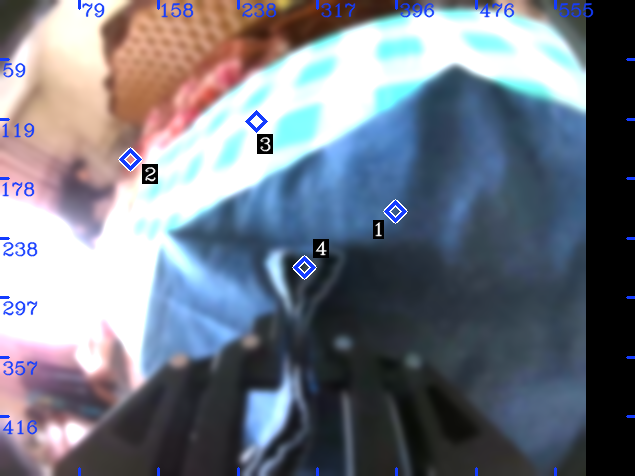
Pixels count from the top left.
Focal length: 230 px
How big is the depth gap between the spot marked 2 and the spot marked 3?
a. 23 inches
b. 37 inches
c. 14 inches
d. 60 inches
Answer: b. 37 inches
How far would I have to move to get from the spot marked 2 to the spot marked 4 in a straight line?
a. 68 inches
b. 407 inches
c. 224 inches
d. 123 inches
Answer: a. 68 inches
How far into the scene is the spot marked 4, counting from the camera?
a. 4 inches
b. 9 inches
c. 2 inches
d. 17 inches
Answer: a. 4 inches
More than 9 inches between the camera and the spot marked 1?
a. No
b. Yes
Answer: a. No
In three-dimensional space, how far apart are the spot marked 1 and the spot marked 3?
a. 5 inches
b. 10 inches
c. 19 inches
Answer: b. 10 inches
